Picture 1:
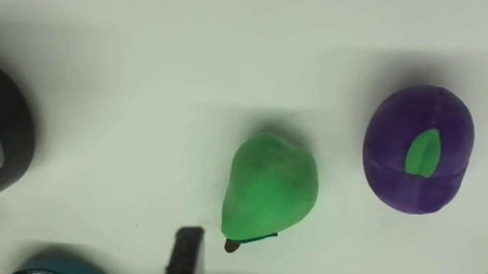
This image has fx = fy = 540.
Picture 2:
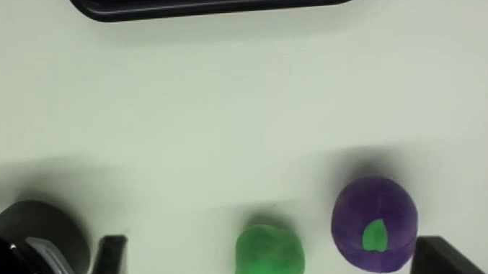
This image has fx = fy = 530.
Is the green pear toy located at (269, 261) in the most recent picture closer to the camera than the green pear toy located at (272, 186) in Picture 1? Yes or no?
no

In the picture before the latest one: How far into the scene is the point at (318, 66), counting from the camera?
14.4 inches

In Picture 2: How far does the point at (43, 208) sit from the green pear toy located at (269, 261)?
8.8 inches

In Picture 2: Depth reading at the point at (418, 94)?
17.2 inches

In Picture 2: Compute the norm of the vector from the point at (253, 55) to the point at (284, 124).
2.5 inches

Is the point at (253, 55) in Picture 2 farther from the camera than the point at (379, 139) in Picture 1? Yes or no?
yes

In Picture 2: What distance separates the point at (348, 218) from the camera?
16.6 inches

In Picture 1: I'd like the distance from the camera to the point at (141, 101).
15.6 inches

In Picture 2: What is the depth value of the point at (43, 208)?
19.3 inches

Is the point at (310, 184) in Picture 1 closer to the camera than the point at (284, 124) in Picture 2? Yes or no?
yes

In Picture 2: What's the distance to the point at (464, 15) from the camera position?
16.3 inches

